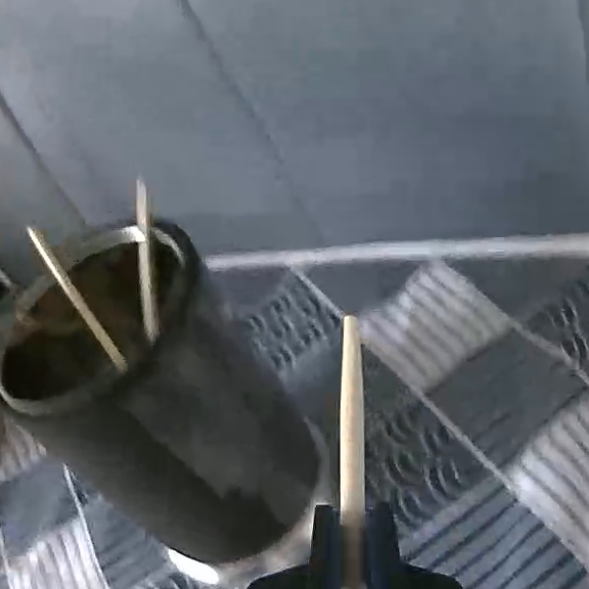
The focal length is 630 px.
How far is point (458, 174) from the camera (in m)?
0.37
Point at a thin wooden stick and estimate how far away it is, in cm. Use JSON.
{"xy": [59, 273], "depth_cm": 26.9}
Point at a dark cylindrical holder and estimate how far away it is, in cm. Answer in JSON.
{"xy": [189, 439], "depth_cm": 24.5}
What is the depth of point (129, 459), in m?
0.24
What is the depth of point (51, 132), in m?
0.42
